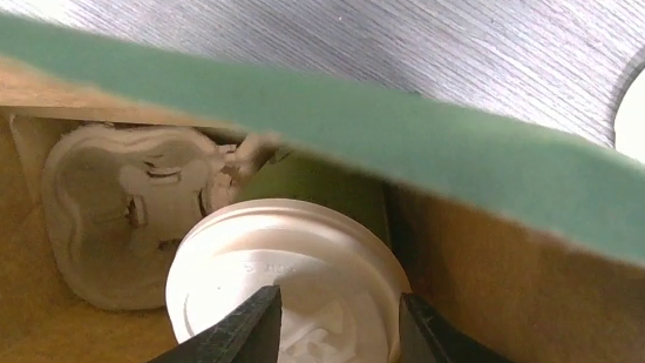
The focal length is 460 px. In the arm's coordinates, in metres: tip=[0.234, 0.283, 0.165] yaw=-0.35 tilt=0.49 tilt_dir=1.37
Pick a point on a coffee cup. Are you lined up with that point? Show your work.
Coffee cup: pixel (292, 261)
Spot straight below the gripper: (338, 302)
Offset right in the picture ≈ -0.014 m
Offset up in the picture ≈ 0.014 m
Picture right, in the arm's axes = (cos(yaw), sin(yaw)) = (cos(-0.35), sin(-0.35)) = (0.939, -0.343)
Picture up, in the arm's axes = (-sin(yaw), cos(yaw)) = (0.343, 0.939)
Move = offset right * picture right + offset up * picture up = -0.014 * (0.939, -0.343) + 0.014 * (0.343, 0.939) = (-0.008, 0.018) m
Target = tip + move = (0.234, 0.283) + (-0.008, 0.018) = (0.226, 0.301) m
Distance to move = sqrt((-0.008)^2 + 0.018^2) = 0.01970 m
Lined up (within 0.02 m)? 0.01970 < 0.02, so yes
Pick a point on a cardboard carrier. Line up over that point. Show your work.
Cardboard carrier: pixel (122, 209)
Spot straight below the gripper: (338, 302)
Offset right in the picture ≈ -0.147 m
Offset up in the picture ≈ -0.013 m, ignoring height (the point only appears above the landing spot because of the viewpoint)
Picture right, in the arm's axes = (cos(yaw), sin(yaw)) = (cos(-0.35), sin(-0.35)) = (0.939, -0.343)
Picture up, in the arm's axes = (-sin(yaw), cos(yaw)) = (0.343, 0.939)
Move = offset right * picture right + offset up * picture up = -0.147 * (0.939, -0.343) + (-0.013) * (0.343, 0.939) = (-0.142, 0.038) m
Target = tip + move = (0.234, 0.283) + (-0.142, 0.038) = (0.092, 0.321) m
Distance to move = sqrt((-0.142)^2 + 0.038^2) = 0.147 m
Lined up before the move (within 0.02 m)? 0.147 >= 0.02, so no
